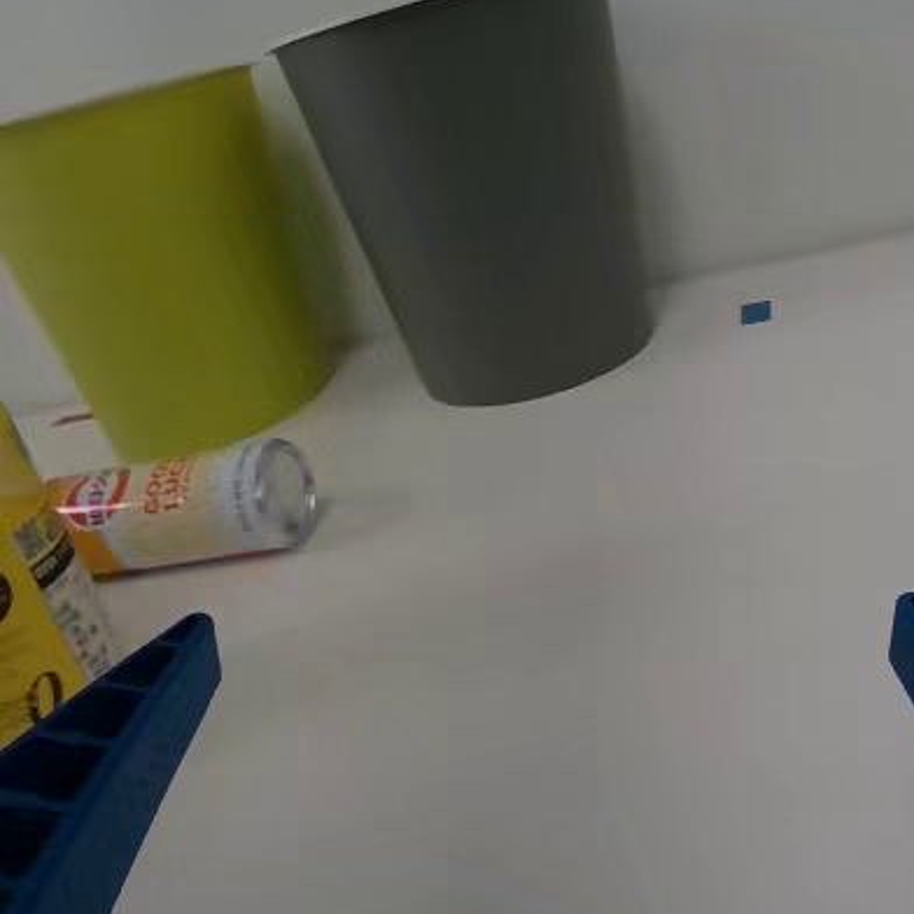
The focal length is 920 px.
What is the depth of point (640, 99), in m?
0.64
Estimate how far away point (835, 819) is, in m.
0.23
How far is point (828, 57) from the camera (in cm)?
61.6
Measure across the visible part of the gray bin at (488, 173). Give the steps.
Actual span ≈ 16.5 cm
Edges: (357, 231), (627, 159)
Apparent span = √((627 - 357)² + (231 - 159)²) = 279 px
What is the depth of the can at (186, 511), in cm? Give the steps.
Actual span ≈ 4.9 cm
Edges: (177, 458), (194, 559)
Apparent span = √((194 - 177)² + (559 - 458)²) = 102 px
Distance = focal length · actual span / apparent span = 920 · 4.9 / 102 = 44.2 cm
